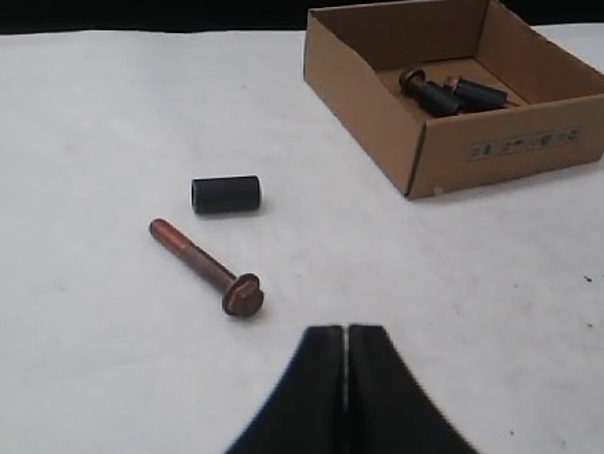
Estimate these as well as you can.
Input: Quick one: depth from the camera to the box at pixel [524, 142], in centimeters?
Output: ~38.4 centimeters.
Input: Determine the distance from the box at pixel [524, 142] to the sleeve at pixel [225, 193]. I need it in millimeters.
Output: ~175 millimeters.
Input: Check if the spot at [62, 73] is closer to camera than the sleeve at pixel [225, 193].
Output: No.
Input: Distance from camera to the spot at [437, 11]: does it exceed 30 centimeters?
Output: Yes.
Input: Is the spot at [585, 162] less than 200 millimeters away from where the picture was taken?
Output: No.
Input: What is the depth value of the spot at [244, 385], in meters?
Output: ~0.273 meters.
